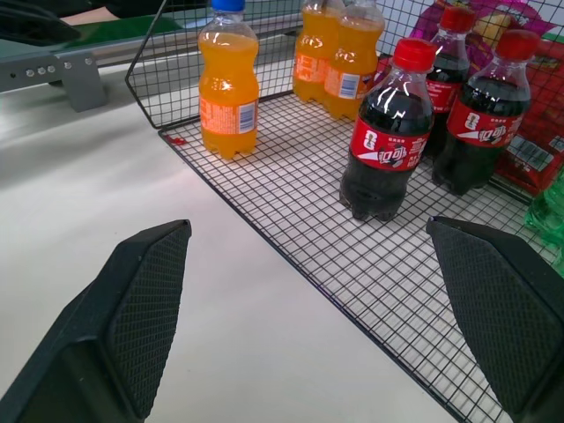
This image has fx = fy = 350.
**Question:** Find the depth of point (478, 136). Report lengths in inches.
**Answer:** 12.6 inches

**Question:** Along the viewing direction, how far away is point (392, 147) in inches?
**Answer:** 10.8 inches

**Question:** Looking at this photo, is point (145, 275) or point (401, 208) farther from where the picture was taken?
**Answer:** point (401, 208)

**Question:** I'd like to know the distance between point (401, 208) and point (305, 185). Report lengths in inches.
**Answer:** 4.0 inches

